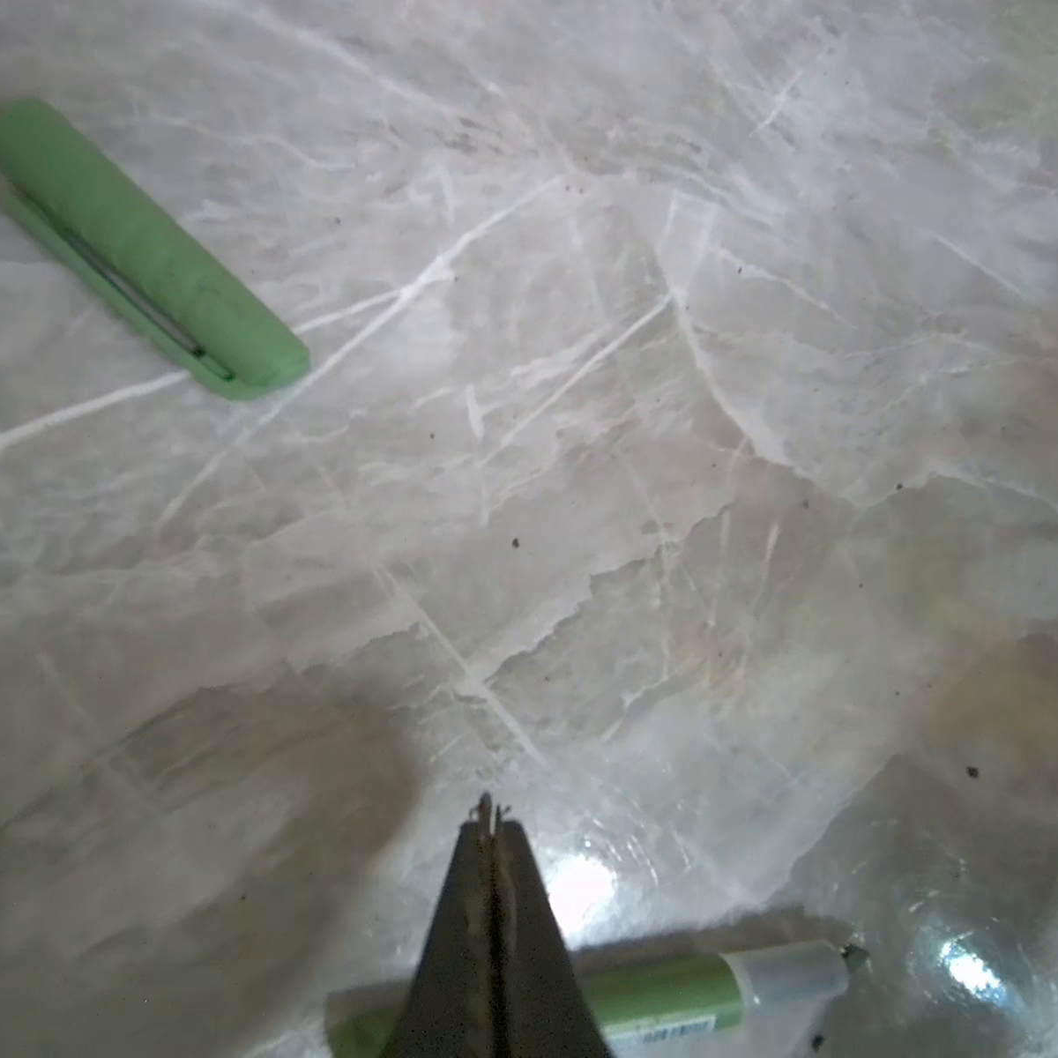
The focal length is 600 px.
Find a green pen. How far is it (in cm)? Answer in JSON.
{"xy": [700, 994], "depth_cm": 11.9}
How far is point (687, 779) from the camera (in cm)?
13.6
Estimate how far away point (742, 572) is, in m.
0.15
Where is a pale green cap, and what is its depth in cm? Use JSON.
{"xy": [145, 252], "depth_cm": 10.1}
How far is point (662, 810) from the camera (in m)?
0.13
